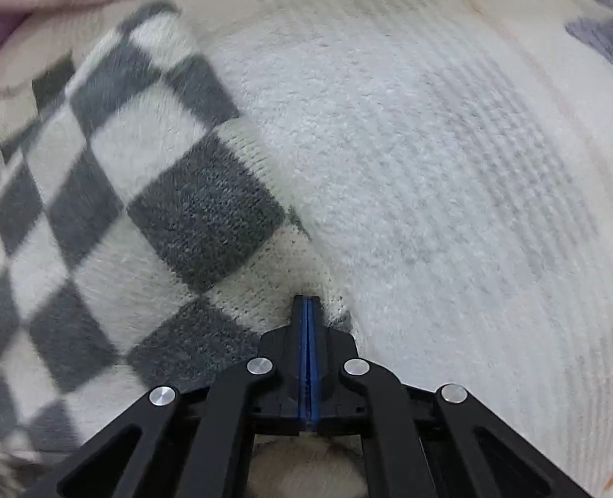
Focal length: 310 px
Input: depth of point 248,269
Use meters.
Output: 0.124 m
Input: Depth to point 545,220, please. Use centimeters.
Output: 13.2 cm
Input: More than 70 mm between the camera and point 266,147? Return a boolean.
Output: true
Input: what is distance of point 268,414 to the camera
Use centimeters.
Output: 7.0 cm
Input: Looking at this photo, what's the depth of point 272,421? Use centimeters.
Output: 7.0 cm
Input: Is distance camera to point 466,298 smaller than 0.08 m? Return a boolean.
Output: false
